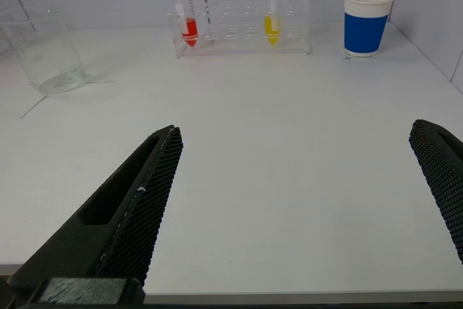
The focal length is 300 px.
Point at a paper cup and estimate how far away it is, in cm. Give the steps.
Location: (369, 3)
Opposite edges: (344, 23), (385, 24)
Apparent span = √((385 − 344)² + (24 − 23)²) = 41 px
True span ≈ 6.3 cm
Depth = focal length × true span ÷ apparent span = 300 × 6.3 ÷ 41 = 46.1 cm
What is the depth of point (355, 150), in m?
0.33
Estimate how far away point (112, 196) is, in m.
0.09
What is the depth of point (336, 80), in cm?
45.2
